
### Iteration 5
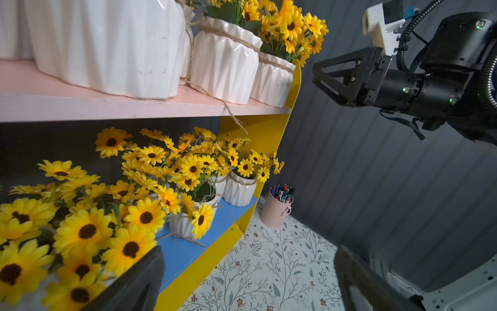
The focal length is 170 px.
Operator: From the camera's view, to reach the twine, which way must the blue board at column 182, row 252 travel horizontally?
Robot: Right
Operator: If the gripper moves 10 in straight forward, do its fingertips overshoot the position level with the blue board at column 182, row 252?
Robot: Yep

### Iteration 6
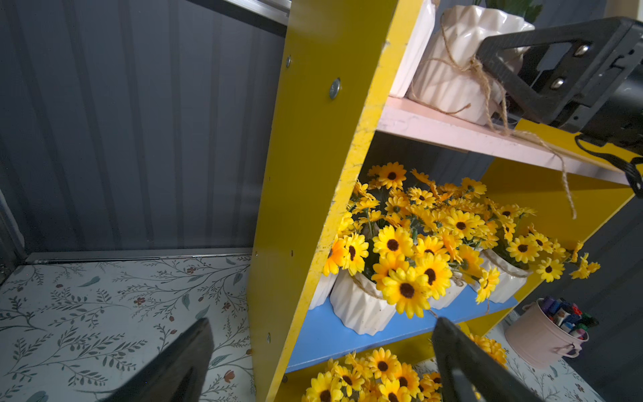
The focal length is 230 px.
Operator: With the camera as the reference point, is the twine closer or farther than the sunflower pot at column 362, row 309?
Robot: Closer
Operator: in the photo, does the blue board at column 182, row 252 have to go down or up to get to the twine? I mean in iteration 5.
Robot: Up
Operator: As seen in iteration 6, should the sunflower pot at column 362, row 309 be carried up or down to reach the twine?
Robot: Up
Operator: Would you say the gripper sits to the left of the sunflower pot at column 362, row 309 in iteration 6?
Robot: Yep
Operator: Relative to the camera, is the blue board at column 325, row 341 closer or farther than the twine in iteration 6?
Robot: Farther
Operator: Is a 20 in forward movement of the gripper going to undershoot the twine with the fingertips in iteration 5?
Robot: Nope
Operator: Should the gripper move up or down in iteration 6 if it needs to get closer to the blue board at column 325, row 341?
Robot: Down
